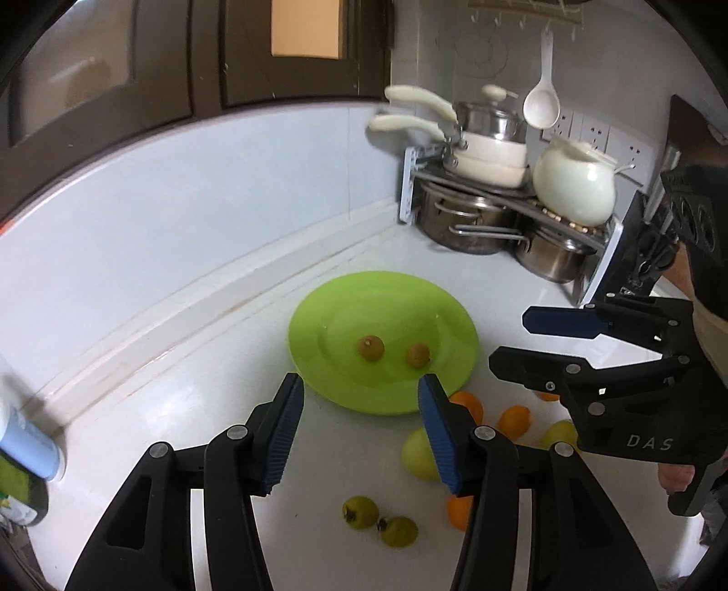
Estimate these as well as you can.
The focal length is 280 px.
The green plate at x=396, y=296 is at a depth of 380mm.
The white jar at x=573, y=191 is at a depth of 296mm.
The green apple at x=417, y=453 is at a depth of 193mm.
The spot at pixel x=185, y=308 is at a depth of 306mm.
The spot at pixel x=455, y=388 is at a depth of 261mm.
The spot at pixel x=408, y=100 is at a depth of 335mm.
In camera coordinates, the spot at pixel x=427, y=333 has a depth of 334mm.
